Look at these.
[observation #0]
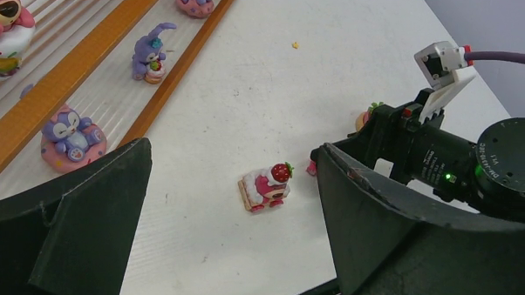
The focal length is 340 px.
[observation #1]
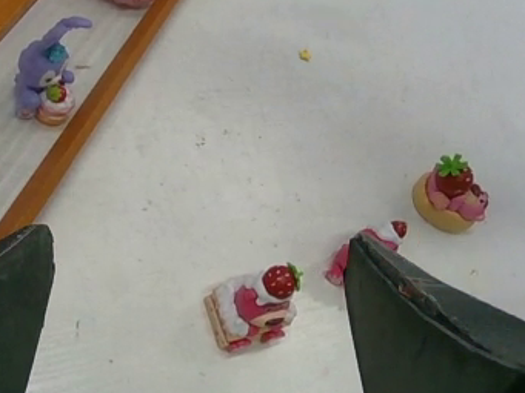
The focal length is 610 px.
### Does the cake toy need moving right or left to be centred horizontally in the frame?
Left.

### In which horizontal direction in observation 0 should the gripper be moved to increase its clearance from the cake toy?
Right.

